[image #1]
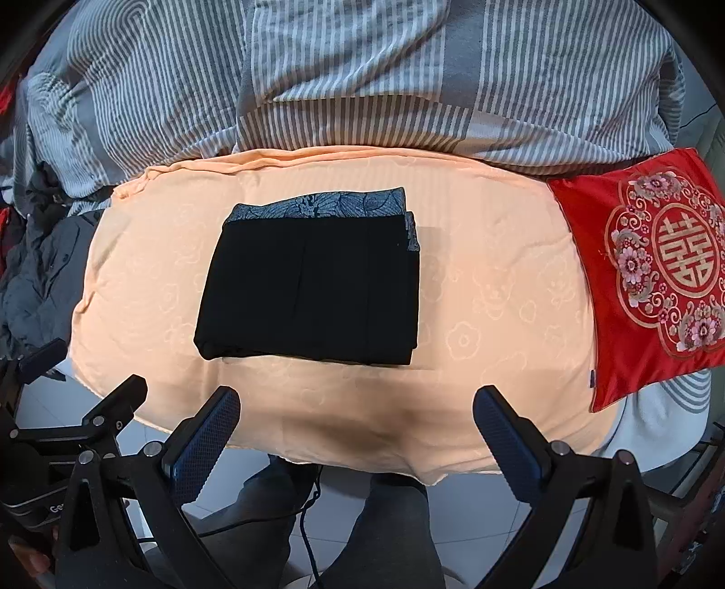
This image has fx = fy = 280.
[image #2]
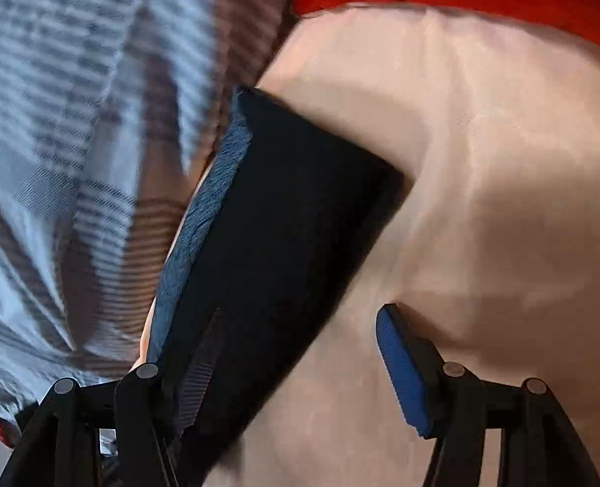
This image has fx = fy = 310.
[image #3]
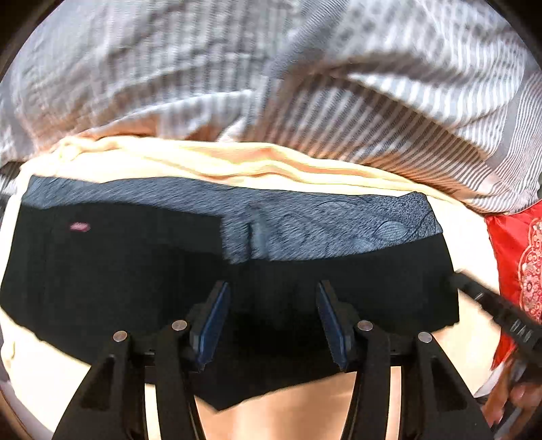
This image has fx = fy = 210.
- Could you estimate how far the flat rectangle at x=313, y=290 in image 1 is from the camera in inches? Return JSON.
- {"value_in": 11.4}
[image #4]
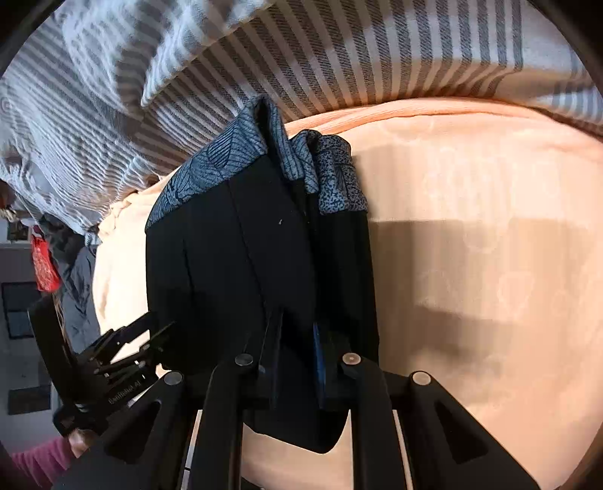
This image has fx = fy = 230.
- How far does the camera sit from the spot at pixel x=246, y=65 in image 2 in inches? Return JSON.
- {"value_in": 8.3}
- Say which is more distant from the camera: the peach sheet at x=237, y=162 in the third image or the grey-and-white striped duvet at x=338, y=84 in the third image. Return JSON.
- {"value": "peach sheet"}
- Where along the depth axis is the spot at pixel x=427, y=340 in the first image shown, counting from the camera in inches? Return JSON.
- {"value_in": 13.4}
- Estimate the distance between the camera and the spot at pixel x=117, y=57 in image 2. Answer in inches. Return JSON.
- {"value_in": 6.2}
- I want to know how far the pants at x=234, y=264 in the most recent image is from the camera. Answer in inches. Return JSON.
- {"value_in": 5.5}
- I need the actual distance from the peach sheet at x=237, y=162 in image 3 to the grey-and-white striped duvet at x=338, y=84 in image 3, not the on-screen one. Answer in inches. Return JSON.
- {"value_in": 5.1}
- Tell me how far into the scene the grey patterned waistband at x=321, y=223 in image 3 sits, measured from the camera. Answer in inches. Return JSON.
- {"value_in": 7.2}
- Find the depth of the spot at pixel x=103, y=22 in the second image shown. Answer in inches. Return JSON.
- {"value_in": 5.5}
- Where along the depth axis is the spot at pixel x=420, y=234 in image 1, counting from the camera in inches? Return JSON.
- {"value_in": 14.9}
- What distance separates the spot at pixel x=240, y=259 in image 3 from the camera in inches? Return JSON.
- {"value_in": 6.7}
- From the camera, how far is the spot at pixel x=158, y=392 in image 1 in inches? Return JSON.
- {"value_in": 14.1}
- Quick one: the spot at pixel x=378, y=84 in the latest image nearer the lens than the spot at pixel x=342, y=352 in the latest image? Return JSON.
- {"value": false}
